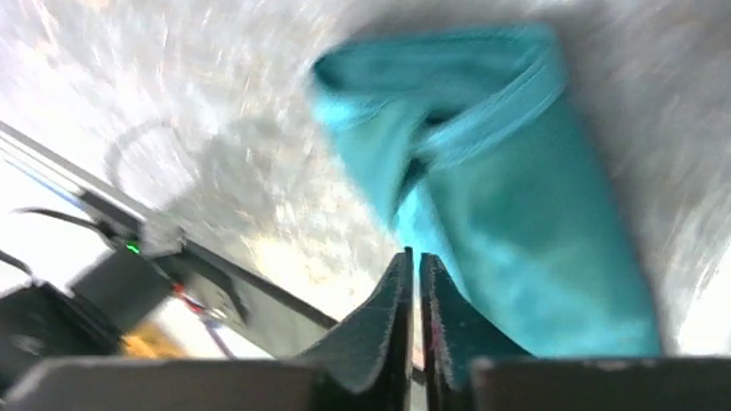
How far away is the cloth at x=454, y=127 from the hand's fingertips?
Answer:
4.6 centimetres
